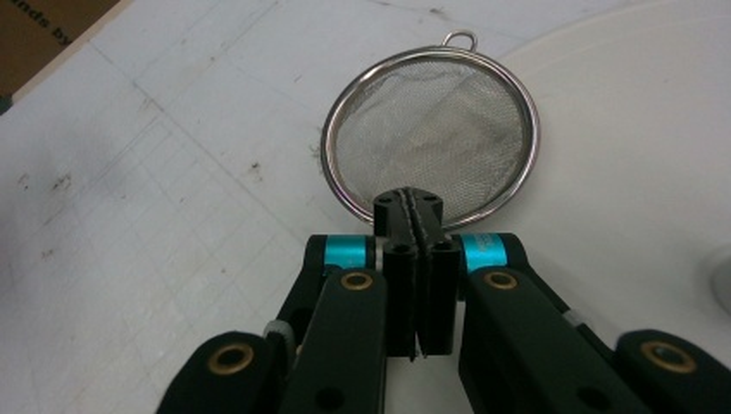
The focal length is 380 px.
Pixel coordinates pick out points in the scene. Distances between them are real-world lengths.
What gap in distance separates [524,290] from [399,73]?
8.7 centimetres

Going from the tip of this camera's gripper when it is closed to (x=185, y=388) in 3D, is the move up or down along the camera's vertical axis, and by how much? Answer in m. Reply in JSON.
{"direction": "down", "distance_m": 0.017}

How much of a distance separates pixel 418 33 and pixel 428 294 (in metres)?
0.15

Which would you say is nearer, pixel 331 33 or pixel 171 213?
pixel 171 213

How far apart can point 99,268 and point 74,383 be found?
55 millimetres

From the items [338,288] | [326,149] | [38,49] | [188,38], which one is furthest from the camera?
[38,49]

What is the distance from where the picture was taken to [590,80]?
4.86 inches

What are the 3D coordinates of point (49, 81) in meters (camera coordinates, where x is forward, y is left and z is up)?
(0.338, 0.287, 0.113)

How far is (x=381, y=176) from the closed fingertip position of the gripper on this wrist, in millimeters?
18

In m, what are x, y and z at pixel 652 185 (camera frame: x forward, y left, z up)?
(0.102, -0.079, 0.006)

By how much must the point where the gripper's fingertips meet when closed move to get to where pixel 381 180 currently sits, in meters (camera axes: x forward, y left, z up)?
(0.008, 0.003, 0.015)

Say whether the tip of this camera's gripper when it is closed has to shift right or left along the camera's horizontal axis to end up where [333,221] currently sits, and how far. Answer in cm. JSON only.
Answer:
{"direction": "left", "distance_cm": 2.1}

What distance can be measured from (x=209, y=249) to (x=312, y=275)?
10.6cm

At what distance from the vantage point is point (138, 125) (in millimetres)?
243

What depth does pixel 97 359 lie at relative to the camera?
0.526 ft

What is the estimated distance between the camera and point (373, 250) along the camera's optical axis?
8.2 centimetres

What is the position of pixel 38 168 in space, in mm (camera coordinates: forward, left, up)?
(265, 233, 27)

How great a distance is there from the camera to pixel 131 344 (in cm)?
15.8

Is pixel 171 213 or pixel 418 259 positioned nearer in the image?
pixel 418 259

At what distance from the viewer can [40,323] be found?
0.18 metres

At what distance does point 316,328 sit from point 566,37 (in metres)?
0.14

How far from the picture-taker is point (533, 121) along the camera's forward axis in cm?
10.5

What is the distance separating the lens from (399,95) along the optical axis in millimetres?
125

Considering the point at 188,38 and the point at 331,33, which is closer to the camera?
the point at 331,33

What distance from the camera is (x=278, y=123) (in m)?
0.19

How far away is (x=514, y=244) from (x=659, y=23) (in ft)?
0.35

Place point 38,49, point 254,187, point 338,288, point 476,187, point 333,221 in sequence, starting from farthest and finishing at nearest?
point 38,49, point 254,187, point 333,221, point 476,187, point 338,288
